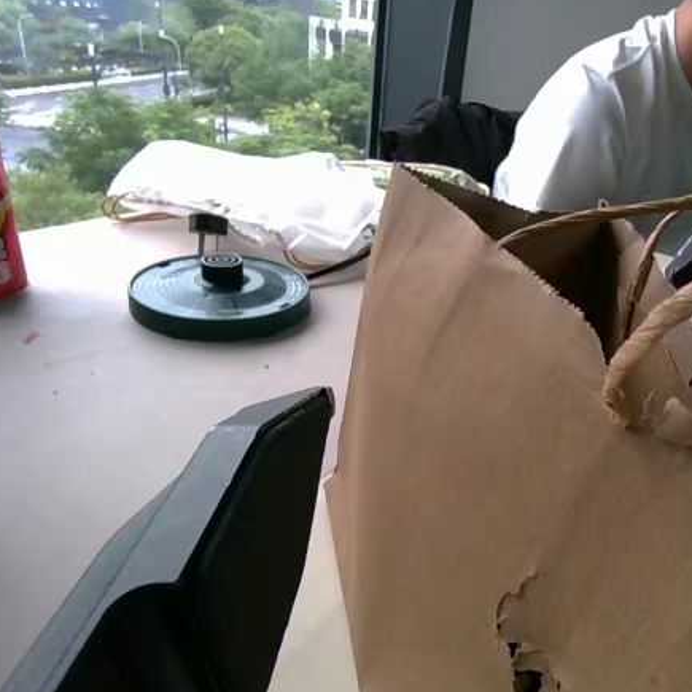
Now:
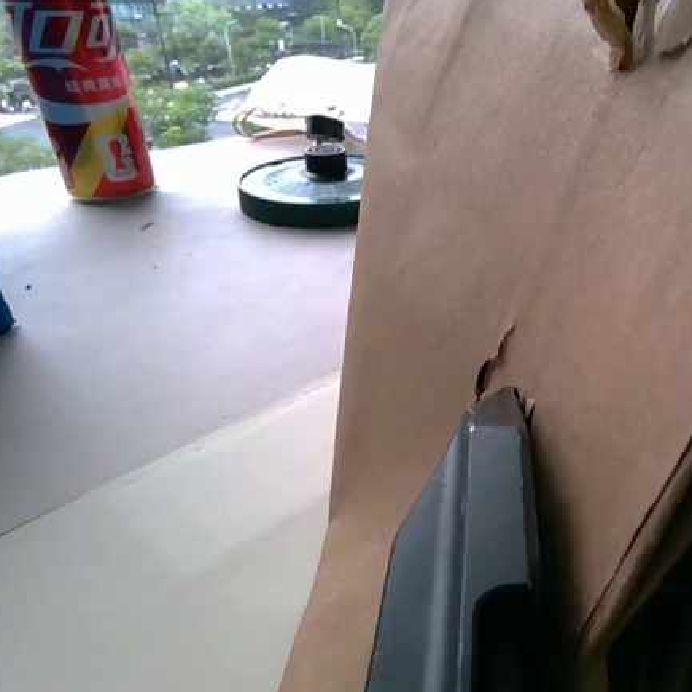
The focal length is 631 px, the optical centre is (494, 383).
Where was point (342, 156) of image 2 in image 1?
[239, 266]
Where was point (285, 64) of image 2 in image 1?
[158, 152]
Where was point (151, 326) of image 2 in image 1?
[74, 466]
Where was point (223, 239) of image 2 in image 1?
[122, 355]
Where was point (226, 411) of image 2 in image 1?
hidden
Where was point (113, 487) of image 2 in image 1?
hidden
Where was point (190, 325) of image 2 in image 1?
[116, 463]
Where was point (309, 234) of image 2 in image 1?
[211, 349]
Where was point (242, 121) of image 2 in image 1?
[113, 204]
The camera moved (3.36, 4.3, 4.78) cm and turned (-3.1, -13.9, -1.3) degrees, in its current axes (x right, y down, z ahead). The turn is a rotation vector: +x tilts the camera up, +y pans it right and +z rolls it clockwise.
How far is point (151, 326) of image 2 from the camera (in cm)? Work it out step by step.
In image 1: (74, 466)
Lens distortion: small
With the camera's turn undone = (74, 466) rotated by (3.1, 13.9, 1.3) degrees = (268, 417)
Parallax in x = 268 - 151 = 117 px
Pixels from centre = 268 - 494 = -226 px
Depth = (focal length * move right - pixels from centre * move ahead) / parallax = (631 * 3.36 - (-226) * 4.78) / 117 = (2120.16 - (-1080.28)) / 117 = 3200.44 / 117 = 27.4 cm
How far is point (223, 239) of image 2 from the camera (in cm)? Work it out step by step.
In image 1: (122, 355)
Lens distortion: small
With the camera's turn undone = (122, 355) rotated by (3.1, 13.9, 1.3) degrees = (306, 319)
Parallax in x = 306 - 223 = 83 px
Pixels from centre = 306 - 494 = -188 px
Depth = (focal length * move right - pixels from centre * move ahead) / parallax = (631 * 3.36 - (-188) * 4.78) / 83 = (2120.16 - (-898.64)) / 83 = 3018.8 / 83 = 36.4 cm
